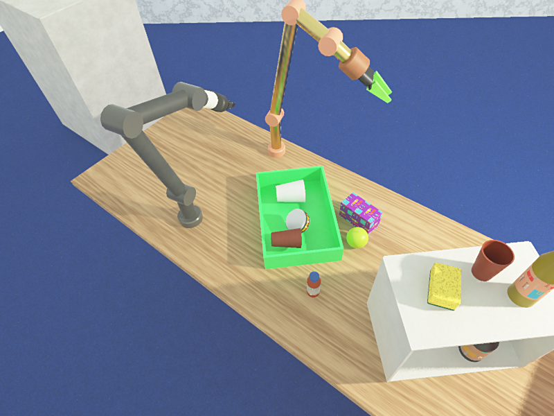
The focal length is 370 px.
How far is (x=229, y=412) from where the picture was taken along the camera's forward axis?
1.618 metres

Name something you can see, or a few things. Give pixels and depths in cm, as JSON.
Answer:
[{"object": "can", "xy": [298, 220], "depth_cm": 126.4}, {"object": "bottle", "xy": [313, 284], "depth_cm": 110.0}, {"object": "cup", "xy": [291, 192], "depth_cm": 134.1}]

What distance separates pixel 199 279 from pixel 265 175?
0.463 metres

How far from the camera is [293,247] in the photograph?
1.276m

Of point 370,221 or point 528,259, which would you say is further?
point 370,221

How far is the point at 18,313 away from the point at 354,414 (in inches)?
70.48

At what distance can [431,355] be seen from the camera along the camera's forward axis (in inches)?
40.62

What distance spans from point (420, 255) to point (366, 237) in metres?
0.313

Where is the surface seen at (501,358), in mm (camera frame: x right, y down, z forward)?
(623, 419, 1018)

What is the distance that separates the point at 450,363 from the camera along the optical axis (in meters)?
1.016

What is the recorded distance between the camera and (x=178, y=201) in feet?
4.067

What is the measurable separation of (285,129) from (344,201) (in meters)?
1.602

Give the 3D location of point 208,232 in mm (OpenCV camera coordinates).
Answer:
(-252, 90, 1336)

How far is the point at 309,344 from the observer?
1.071 m

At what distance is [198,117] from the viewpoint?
1756mm

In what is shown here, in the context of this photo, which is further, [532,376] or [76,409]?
[76,409]

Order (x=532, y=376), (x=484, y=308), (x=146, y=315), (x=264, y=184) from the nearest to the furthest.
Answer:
(x=484, y=308) < (x=532, y=376) < (x=264, y=184) < (x=146, y=315)

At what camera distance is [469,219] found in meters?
2.197
